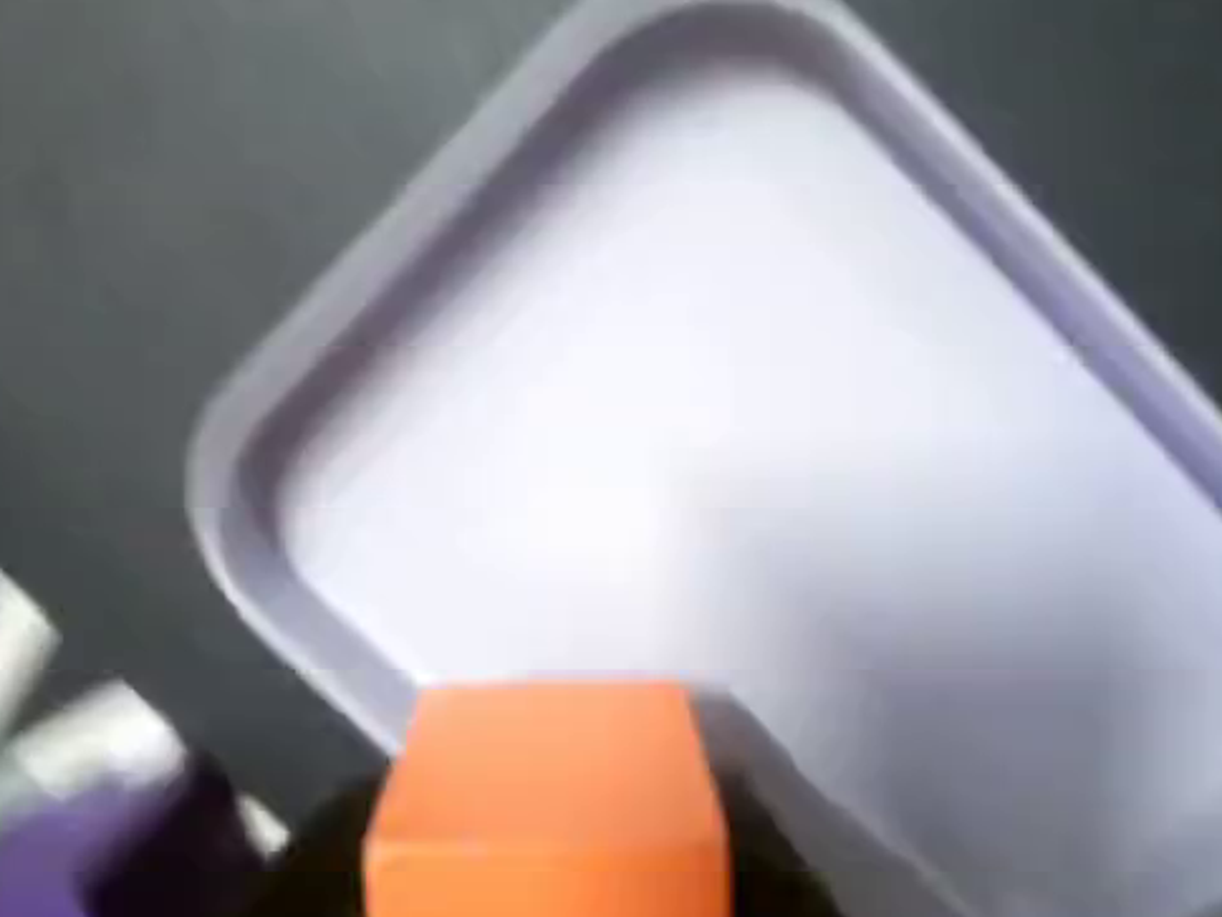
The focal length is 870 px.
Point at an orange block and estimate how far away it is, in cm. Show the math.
Pixel: (549, 862)
Edges: (367, 857), (725, 857)
Size in pixels = 725 − 367 = 358 px
Physical size ≈ 2.9 cm
Distance from the camera = focal length × physical size / size in pixels = 870 × 2.9 / 358 = 7.0 cm
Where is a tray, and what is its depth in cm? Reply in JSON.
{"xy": [710, 377], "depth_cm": 9.1}
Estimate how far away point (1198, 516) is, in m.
0.089
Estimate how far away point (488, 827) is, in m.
0.072
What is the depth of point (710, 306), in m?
0.089
